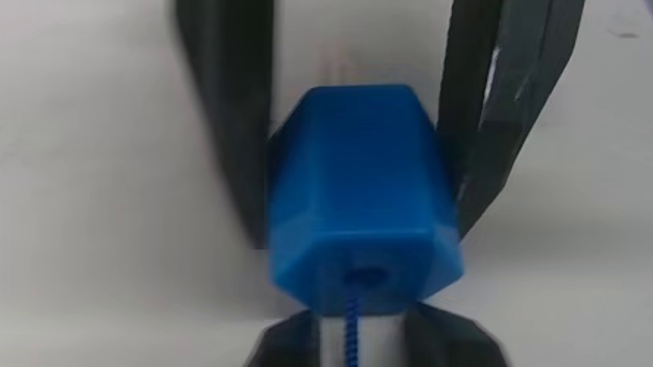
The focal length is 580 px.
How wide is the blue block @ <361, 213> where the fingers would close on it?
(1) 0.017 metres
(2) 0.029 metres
2
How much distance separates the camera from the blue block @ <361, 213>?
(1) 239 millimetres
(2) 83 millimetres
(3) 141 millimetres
2
